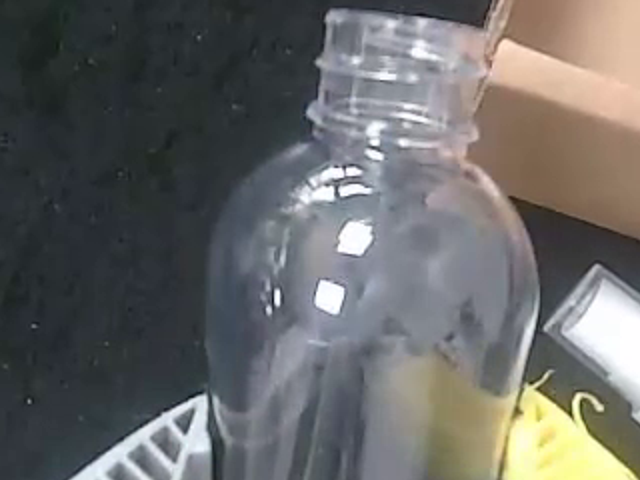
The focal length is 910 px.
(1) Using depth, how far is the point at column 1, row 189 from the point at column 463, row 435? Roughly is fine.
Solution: approx. 12 cm
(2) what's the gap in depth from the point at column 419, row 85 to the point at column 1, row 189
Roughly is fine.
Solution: approx. 9 cm
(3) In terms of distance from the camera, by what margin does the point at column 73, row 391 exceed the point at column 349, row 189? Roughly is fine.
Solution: approx. 8 cm
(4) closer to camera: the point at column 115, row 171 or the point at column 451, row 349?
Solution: the point at column 451, row 349
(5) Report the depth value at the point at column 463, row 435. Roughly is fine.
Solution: approx. 11 cm
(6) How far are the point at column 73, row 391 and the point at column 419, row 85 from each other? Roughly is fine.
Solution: approx. 11 cm
